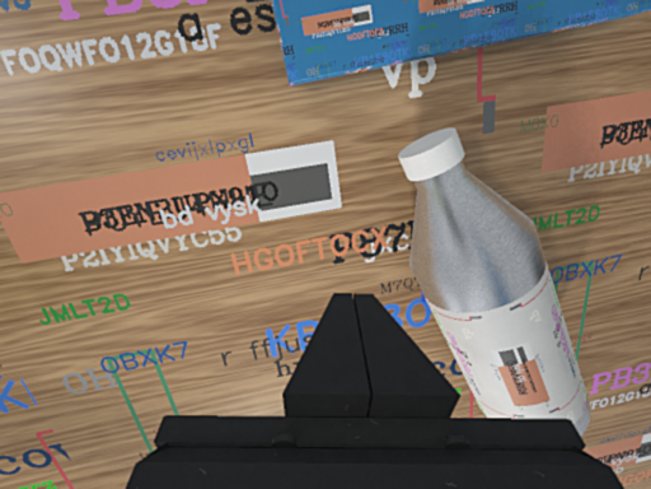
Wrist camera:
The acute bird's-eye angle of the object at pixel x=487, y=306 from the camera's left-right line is 61 degrees.
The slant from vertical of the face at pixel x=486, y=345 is 52 degrees.
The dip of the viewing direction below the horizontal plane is 68 degrees.
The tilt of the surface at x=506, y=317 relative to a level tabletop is 13 degrees.
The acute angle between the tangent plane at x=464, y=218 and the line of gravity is 61 degrees.
